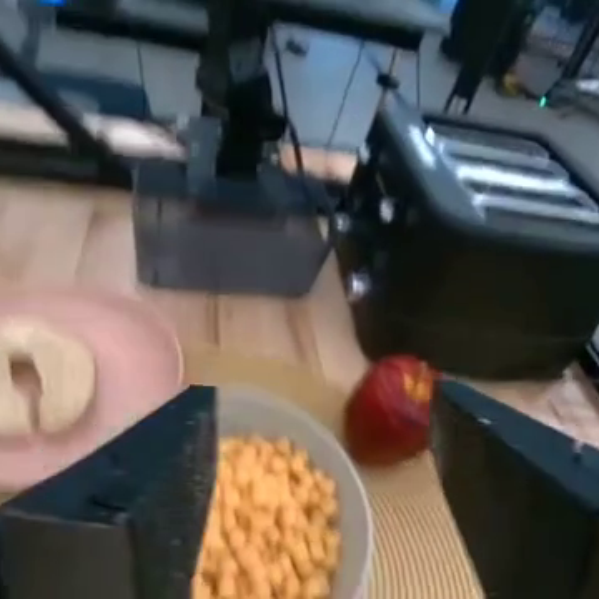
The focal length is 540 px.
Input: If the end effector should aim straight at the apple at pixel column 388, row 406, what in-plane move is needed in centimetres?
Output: right by 6.7 centimeters, then down by 14.4 centimeters
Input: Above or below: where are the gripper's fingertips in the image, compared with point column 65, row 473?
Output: above
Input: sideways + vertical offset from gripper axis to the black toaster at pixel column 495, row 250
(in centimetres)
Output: right by 16.3 centimeters, then down by 5.5 centimeters
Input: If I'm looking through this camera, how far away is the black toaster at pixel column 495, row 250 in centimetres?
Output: 42.9 centimeters
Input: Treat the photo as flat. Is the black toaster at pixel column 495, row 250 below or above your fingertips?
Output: above
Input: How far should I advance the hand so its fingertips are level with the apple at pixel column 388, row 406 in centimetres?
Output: 23.1 centimeters
